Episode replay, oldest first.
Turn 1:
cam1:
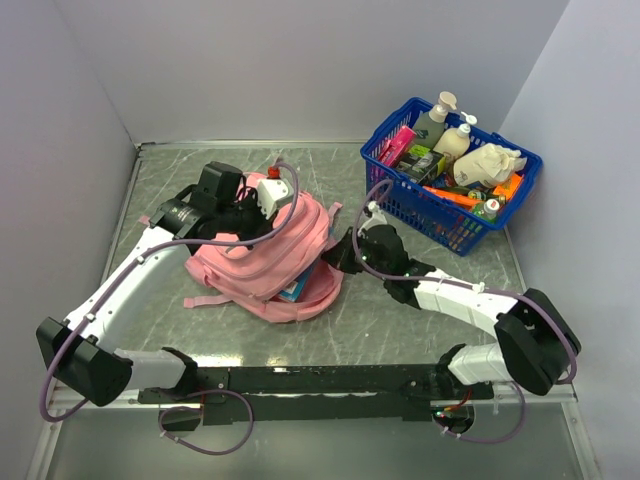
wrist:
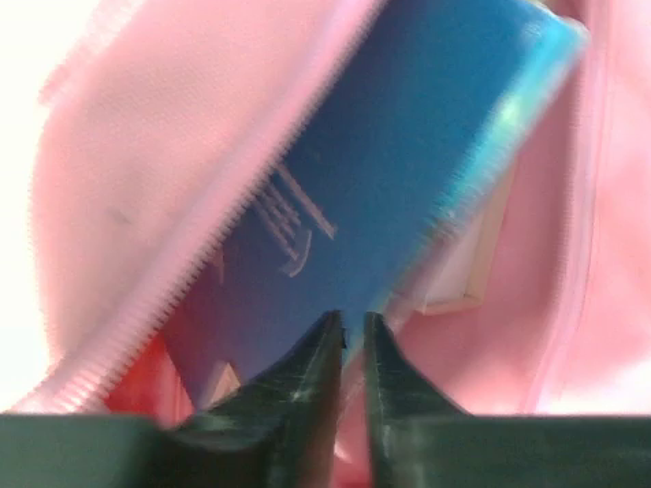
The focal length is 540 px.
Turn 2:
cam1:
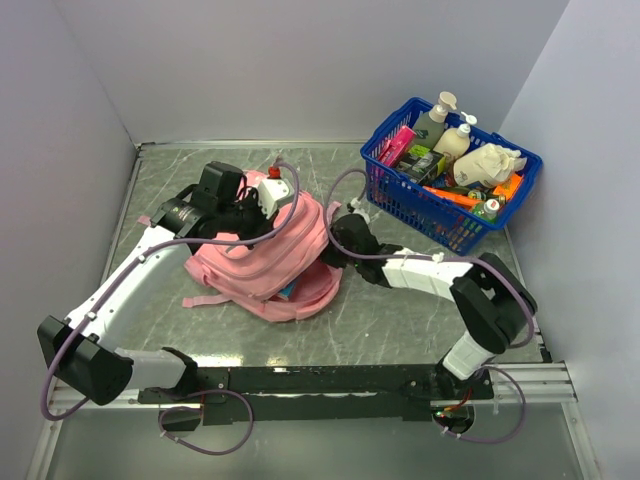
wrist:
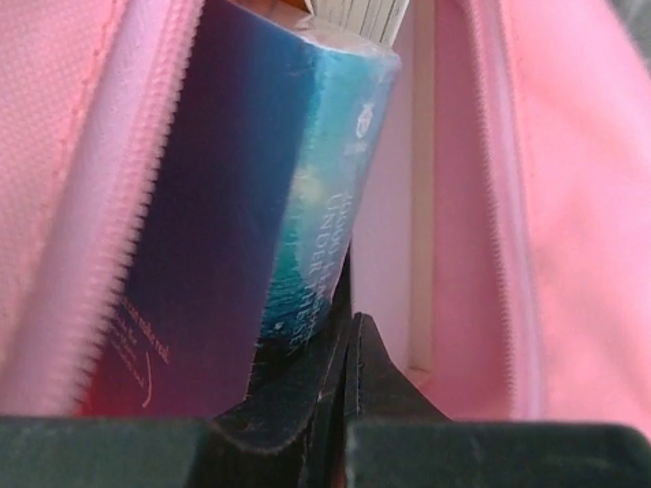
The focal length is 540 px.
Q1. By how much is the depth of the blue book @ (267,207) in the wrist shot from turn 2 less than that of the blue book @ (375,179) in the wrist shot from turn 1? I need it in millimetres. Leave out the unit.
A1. 54

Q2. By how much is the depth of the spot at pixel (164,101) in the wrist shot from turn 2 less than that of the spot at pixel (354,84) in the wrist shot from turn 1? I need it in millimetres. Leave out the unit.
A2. 74

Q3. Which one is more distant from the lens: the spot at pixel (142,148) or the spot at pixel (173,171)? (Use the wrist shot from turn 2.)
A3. spot at pixel (173,171)

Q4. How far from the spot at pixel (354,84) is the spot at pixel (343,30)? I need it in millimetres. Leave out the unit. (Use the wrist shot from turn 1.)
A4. 54

